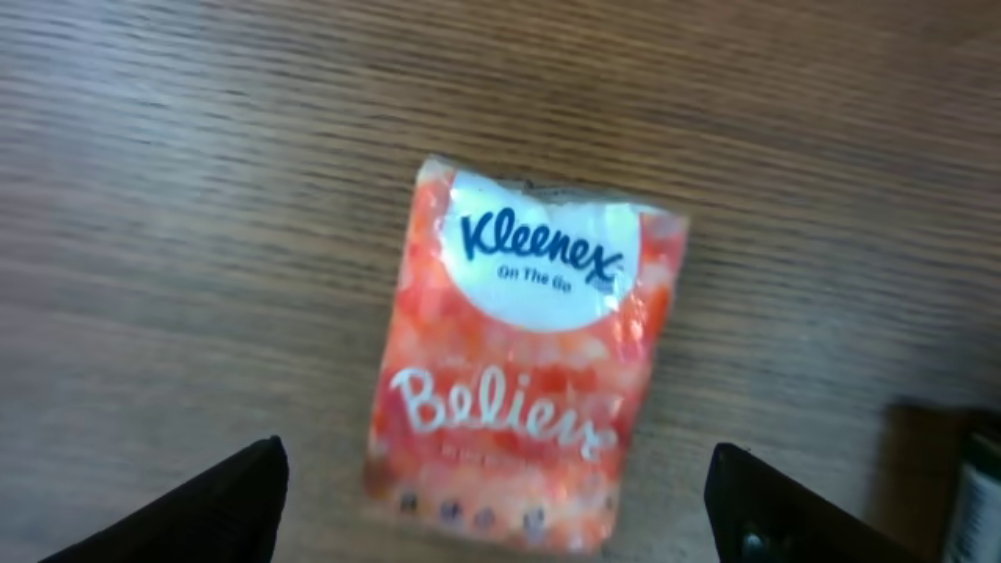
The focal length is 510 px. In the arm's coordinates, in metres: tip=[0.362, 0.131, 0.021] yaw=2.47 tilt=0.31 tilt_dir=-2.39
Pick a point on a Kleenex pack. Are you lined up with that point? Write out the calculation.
Kleenex pack: at (524, 352)
Where the gripper would land: (494, 459)
Error right in the image ~ 0.005 m
Error up in the image ~ 0.021 m
Image right, in the arm's axes = (cos(yaw), sin(yaw)) = (cos(2.47), sin(2.47)) = (-0.783, 0.622)
Image up, in the arm's axes = (-sin(yaw), cos(yaw)) = (-0.622, -0.783)
Move = error right * image right + error up * image up = 0.005 * (-0.783, 0.622) + 0.021 * (-0.622, -0.783) = (-0.017, -0.013) m
Goal = tip + move = (0.362, 0.131) + (-0.017, -0.013) = (0.345, 0.118) m
Length of the move = sqrt((-0.017)**2 + (-0.013)**2) = 0.021 m
Lined up (within 0.02 m)? 0.021 >= 0.02, so no
